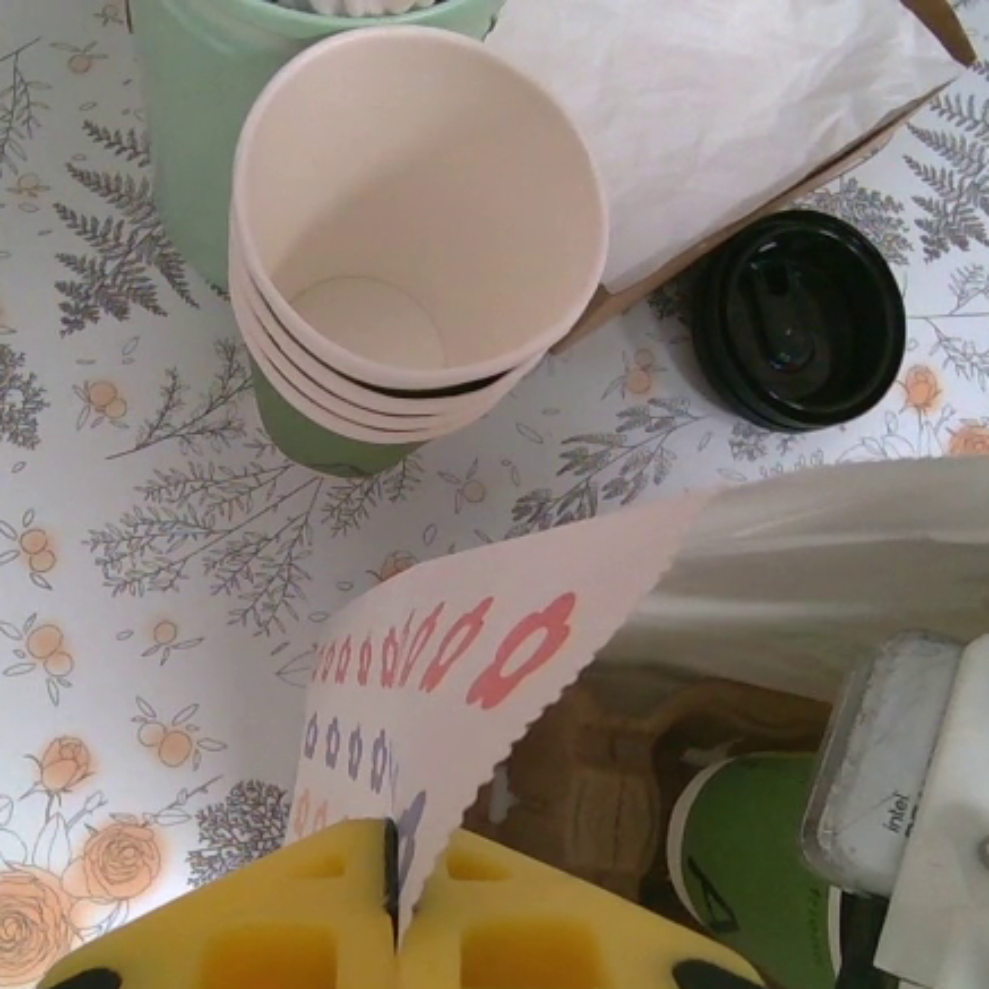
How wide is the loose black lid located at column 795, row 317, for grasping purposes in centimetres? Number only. 9.2
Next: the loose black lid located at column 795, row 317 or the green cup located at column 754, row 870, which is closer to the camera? green cup
